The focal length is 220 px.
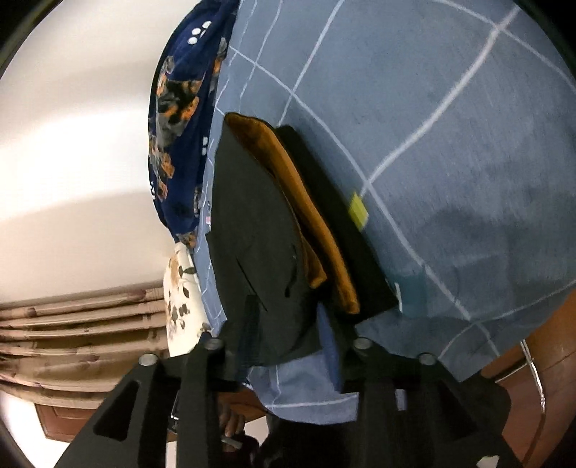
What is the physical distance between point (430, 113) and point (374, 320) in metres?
0.126

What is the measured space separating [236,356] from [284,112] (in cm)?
20.0

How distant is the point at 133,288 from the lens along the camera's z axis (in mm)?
1161

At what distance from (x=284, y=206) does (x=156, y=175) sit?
0.657 m

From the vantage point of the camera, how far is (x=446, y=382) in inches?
1.97

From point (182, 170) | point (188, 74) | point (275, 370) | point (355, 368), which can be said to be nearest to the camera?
point (355, 368)

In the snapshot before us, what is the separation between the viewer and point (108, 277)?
98.2 cm

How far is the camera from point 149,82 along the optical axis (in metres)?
0.398

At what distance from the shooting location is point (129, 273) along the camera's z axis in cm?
105.0

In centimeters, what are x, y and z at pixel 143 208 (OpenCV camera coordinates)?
(-58.7, -14.8, 76.4)

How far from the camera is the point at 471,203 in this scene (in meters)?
0.070

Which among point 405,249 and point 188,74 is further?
point 188,74

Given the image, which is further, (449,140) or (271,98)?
(271,98)

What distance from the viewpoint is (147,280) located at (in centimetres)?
118.2

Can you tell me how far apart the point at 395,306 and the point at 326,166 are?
0.339ft

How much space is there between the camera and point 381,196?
0.112 m

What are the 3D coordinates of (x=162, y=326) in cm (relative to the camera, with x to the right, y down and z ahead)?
(-72.7, 48.0, 108.8)

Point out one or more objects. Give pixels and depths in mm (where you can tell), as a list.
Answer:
- pants [252, 223]
- floral pillow [180, 288]: 892 mm
